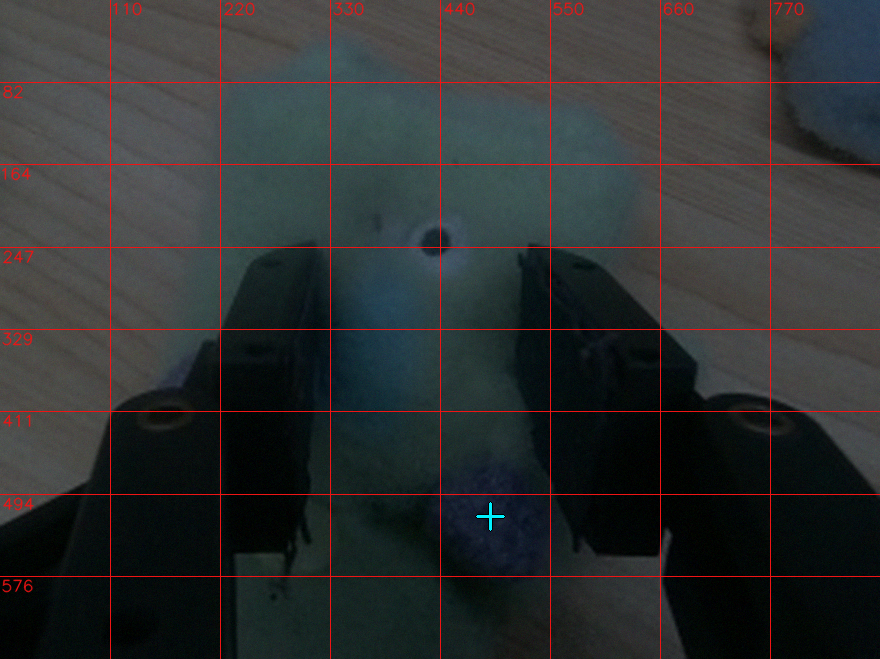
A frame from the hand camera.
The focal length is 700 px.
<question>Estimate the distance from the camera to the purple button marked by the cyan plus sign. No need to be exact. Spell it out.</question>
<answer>eight centimetres</answer>
